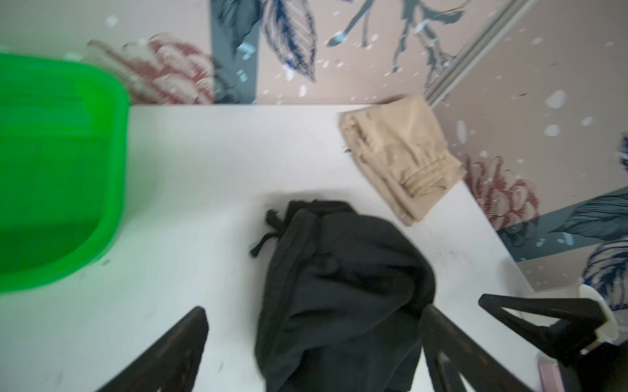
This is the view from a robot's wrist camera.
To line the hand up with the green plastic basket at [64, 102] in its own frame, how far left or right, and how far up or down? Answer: Left by 34.2 centimetres; up by 5.3 centimetres
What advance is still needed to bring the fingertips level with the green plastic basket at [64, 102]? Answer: Approx. 26.8 centimetres
